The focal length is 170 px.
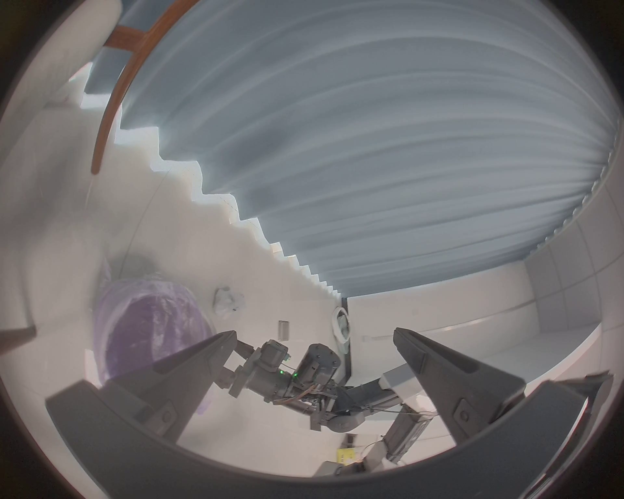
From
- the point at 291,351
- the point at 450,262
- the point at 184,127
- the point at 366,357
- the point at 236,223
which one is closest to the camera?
the point at 184,127

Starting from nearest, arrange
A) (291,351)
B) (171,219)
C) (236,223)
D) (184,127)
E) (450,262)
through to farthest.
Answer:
(184,127), (171,219), (236,223), (291,351), (450,262)

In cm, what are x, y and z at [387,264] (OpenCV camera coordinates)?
(55.6, 10.8, 118.3)

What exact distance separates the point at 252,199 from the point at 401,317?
203.8cm

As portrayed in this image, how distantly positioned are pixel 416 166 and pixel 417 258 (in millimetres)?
827

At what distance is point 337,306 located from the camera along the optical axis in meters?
1.954

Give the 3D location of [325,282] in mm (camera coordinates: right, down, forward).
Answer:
(137, 332, 1702)

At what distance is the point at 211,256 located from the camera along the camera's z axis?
0.605 m

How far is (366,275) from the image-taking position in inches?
54.12

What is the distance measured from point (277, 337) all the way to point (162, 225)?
75.6cm

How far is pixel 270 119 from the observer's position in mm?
380

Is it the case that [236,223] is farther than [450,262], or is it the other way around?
[450,262]

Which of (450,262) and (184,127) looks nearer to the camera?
(184,127)

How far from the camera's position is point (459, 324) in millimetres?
1465

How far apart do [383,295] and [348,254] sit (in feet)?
4.149

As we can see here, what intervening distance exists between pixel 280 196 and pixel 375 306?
1.876 meters

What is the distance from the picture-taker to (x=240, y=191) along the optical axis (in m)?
0.658

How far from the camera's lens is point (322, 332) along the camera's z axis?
4.653ft

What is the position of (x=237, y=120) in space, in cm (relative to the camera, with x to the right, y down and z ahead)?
(-20.6, -35.8, 37.0)

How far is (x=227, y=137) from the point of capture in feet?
1.362

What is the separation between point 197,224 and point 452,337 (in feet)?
8.223

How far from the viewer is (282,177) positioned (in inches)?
23.50

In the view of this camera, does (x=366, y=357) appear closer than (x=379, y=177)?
No
